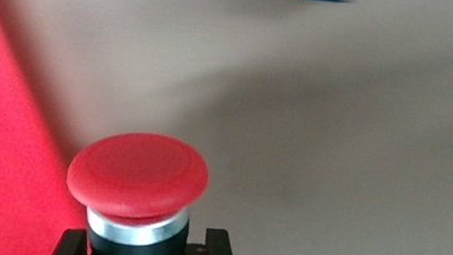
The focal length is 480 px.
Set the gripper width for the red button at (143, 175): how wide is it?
about 4.0 cm

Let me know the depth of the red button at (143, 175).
about 13.4 cm

